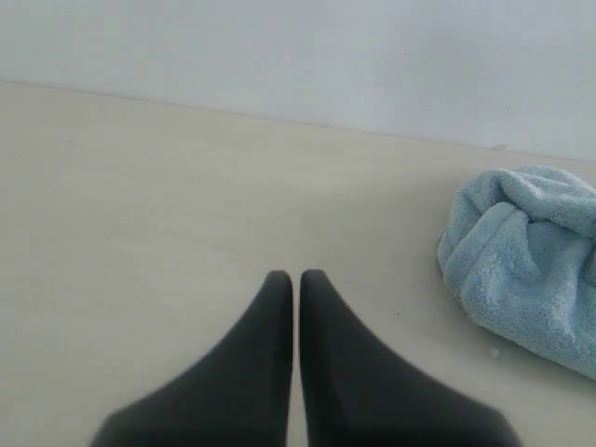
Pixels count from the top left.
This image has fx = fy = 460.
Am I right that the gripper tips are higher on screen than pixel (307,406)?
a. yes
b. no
a
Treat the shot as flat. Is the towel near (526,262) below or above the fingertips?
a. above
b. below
a
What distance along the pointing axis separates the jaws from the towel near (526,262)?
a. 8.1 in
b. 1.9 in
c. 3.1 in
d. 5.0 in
a
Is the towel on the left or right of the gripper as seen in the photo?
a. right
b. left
a
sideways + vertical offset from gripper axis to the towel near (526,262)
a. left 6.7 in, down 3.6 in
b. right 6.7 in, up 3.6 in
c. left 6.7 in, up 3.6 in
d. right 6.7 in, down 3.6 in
d
